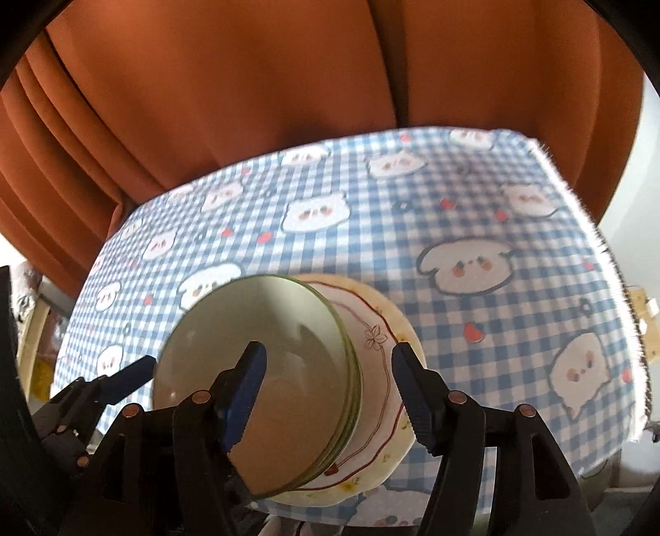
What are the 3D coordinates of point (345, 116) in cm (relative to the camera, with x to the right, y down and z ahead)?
(3.3, -32.0, 41.1)

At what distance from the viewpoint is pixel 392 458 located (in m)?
0.144

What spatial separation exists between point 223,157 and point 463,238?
1.699 ft

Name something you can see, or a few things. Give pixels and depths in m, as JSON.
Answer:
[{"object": "blue gingham tablecloth", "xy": [474, 231], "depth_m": 0.276}]

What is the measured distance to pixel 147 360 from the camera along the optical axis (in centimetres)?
15.3

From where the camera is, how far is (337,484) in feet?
0.442

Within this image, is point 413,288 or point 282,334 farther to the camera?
point 413,288

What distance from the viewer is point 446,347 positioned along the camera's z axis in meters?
0.216

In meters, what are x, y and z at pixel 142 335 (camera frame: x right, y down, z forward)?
(-0.291, 0.082, 0.315)

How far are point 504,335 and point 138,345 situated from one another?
0.484m

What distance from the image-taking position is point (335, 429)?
90 mm

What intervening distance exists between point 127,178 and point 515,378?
865mm

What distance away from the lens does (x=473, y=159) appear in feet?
1.157

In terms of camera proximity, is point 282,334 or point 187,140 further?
point 187,140

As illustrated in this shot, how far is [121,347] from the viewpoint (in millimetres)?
314

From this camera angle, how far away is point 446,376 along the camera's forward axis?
0.203 meters

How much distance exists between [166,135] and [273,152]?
0.861ft

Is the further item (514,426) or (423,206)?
(423,206)
